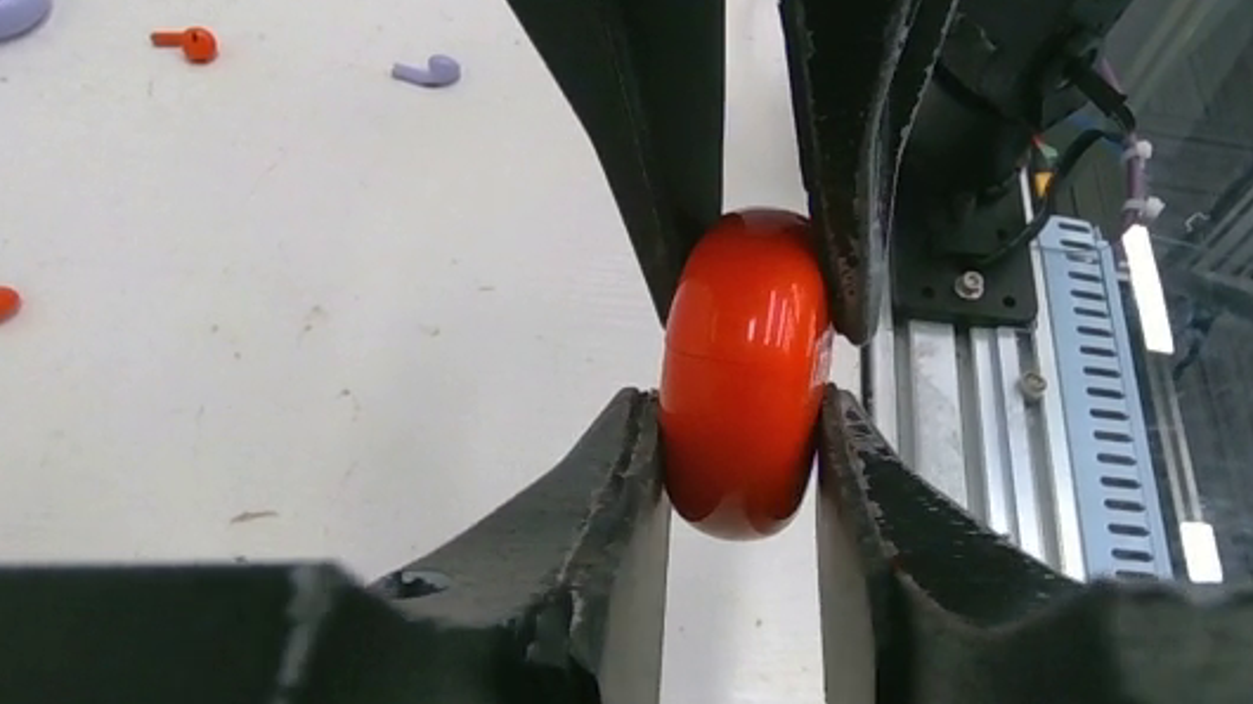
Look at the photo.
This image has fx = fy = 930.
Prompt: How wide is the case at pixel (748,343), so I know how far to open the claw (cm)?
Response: 2.2cm

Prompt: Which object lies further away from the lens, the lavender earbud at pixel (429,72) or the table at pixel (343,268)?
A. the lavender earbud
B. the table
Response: A. the lavender earbud

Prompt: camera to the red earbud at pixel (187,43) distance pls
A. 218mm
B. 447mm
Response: B. 447mm

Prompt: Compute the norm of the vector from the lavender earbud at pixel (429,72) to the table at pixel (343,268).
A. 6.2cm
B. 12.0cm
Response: B. 12.0cm

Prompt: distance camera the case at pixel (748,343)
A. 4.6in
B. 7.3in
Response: A. 4.6in

